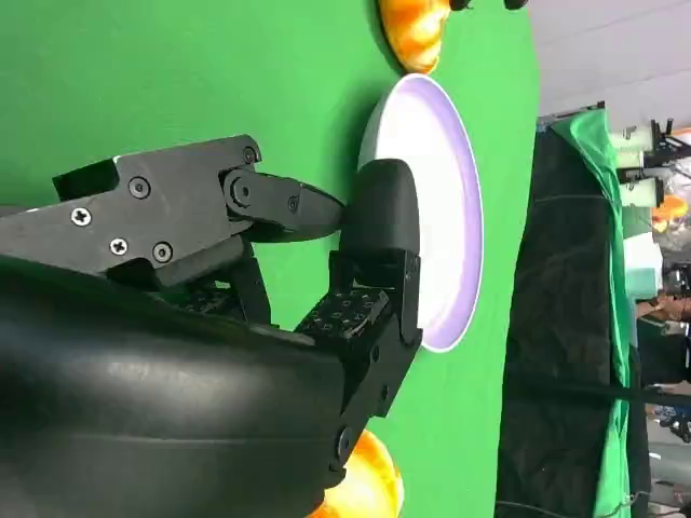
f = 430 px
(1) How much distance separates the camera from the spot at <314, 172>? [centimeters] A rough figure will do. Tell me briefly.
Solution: The depth of the spot at <314, 172> is 22 centimetres.
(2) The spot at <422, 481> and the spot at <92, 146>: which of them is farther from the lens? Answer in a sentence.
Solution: Seen from the camera, of the spot at <422, 481> and the spot at <92, 146> the further one is the spot at <422, 481>.
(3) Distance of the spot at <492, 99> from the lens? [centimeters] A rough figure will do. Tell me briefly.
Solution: The scene depth at the spot at <492, 99> is 47 centimetres.
